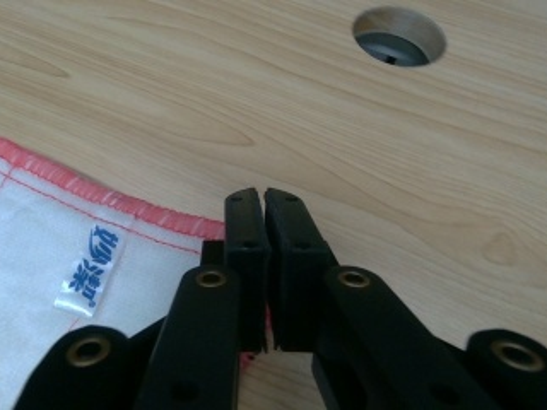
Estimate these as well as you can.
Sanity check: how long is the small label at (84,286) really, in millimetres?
It measures roughly 33 mm.
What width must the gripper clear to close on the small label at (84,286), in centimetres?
It's about 1.3 cm across.
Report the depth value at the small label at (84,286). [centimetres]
13.1 cm from the camera.
